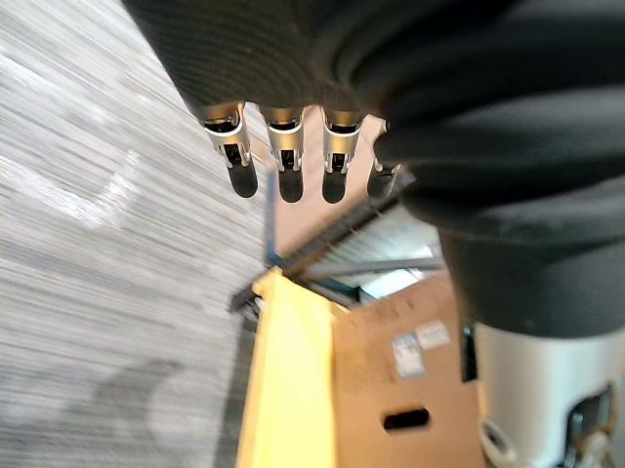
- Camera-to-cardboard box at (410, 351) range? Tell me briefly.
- 0.456 metres or so.
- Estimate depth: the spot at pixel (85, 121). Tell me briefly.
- Depth: 0.684 metres.
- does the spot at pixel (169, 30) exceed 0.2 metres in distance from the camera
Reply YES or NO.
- NO.
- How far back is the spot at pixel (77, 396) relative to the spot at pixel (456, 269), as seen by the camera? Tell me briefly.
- Roughly 0.384 metres.
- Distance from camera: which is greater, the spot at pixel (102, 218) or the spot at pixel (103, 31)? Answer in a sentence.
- The spot at pixel (103, 31) lies farther out.
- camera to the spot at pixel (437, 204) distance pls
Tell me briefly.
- Maybe 0.062 metres.
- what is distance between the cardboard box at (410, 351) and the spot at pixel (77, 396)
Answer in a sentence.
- It comes to 0.514 metres.
